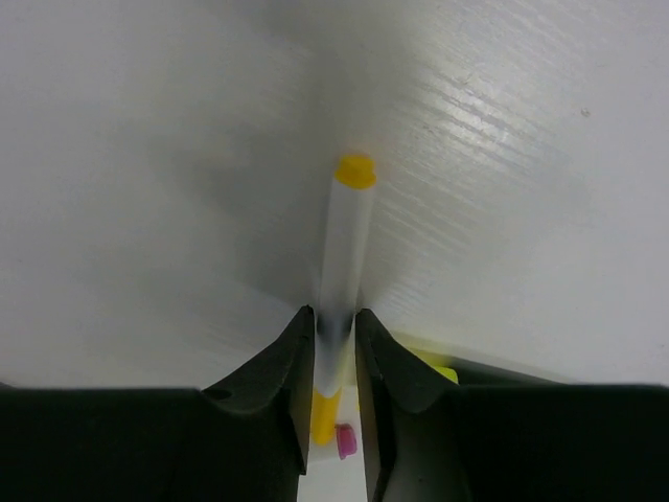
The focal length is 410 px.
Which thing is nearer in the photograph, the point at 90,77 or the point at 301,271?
the point at 90,77

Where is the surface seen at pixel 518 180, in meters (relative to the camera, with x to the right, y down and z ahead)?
(0.055, -0.024, 0.128)

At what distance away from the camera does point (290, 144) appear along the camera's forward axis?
0.404ft

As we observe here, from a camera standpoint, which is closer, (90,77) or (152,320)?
(90,77)

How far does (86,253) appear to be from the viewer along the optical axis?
141 millimetres

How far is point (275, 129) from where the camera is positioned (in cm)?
12.1

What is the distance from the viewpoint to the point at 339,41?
10.9cm

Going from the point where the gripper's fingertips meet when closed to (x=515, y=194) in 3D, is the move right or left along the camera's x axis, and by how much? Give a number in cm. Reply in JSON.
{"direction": "right", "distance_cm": 5.8}

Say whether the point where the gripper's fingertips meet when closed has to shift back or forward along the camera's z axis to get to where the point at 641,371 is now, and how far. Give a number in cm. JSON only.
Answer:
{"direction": "forward", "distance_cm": 1.9}

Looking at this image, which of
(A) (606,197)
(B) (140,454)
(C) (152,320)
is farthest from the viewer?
(C) (152,320)

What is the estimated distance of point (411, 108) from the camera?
118 millimetres

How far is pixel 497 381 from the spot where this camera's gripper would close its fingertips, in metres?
0.072

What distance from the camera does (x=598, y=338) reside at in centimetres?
15.9

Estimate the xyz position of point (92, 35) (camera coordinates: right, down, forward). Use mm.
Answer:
(-67, -59, 109)

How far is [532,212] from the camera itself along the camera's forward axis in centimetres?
13.3

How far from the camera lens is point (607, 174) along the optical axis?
127 mm

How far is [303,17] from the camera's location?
0.107 metres

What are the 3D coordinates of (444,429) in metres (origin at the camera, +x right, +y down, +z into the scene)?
(0.009, 0.015, 0.036)

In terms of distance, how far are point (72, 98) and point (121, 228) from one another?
1.62 inches

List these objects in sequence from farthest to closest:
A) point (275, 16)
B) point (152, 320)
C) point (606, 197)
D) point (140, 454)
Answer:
point (152, 320), point (606, 197), point (275, 16), point (140, 454)

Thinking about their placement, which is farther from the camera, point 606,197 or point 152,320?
point 152,320

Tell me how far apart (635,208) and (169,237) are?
15.4 cm

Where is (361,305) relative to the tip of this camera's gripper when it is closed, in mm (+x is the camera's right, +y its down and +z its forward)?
(10, -3, 3)

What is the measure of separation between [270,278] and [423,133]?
2.80 inches

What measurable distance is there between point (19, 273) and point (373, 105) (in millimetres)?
137

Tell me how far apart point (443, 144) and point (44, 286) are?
0.148 metres

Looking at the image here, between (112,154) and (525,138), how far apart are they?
125mm
